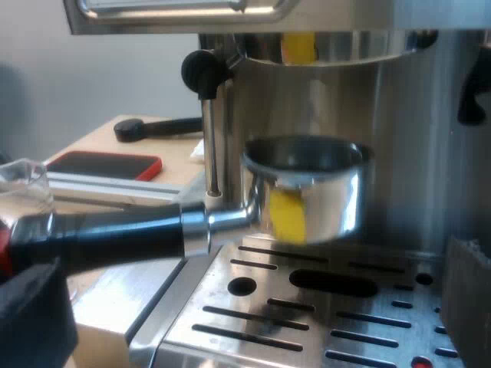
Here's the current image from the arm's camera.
1. At which pixel can you see a metal holder, and how far away, in m? Write "N/A" for anything that's not in the picture.
(307, 192), 0.206 m
2. Where in the image do you see a steam wand, and how far from the camera (in m)? Write "N/A" for anything that's not in the picture.
(208, 138), 0.321 m
3. Give the pixel coordinates of a black knob. Write "N/A" for anything that's not in the picture.
(202, 70)
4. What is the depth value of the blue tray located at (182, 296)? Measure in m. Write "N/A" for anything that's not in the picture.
N/A
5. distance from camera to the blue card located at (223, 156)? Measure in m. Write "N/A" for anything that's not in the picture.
N/A
